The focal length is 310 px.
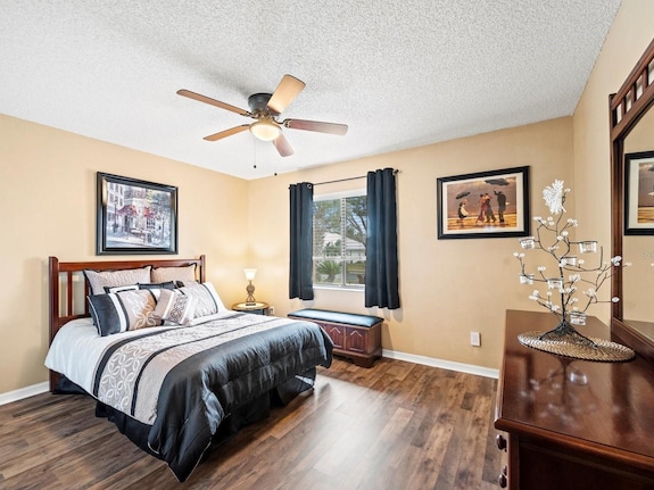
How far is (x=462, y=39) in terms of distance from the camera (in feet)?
6.14

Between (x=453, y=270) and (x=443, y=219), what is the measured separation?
56cm

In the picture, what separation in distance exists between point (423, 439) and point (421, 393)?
2.32 feet

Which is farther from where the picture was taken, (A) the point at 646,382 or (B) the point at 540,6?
(B) the point at 540,6

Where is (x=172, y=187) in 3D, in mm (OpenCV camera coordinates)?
(-1981, -737, 3920)

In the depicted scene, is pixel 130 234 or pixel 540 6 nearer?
pixel 540 6

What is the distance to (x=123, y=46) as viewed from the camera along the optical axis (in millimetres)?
1868

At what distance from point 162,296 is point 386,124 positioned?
272 centimetres

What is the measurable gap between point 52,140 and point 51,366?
213cm

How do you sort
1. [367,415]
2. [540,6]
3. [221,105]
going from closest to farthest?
[540,6] → [221,105] → [367,415]

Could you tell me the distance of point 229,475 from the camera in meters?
1.74

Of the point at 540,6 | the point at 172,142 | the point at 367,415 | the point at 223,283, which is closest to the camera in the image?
the point at 540,6

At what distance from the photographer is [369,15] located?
1.68m

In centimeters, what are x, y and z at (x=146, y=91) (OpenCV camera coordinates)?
(-139, -118, 238)

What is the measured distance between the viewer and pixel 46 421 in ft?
7.50

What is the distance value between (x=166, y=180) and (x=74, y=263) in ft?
4.66

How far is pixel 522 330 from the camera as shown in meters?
1.67

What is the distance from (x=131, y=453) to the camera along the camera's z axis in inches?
76.3

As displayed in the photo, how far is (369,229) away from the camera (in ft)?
12.6

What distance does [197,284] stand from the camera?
3.47 m

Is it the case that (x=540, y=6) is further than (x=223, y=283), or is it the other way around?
(x=223, y=283)

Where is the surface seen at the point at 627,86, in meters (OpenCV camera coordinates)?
(1.36, -0.71, 1.46)

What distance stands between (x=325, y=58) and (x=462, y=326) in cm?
285
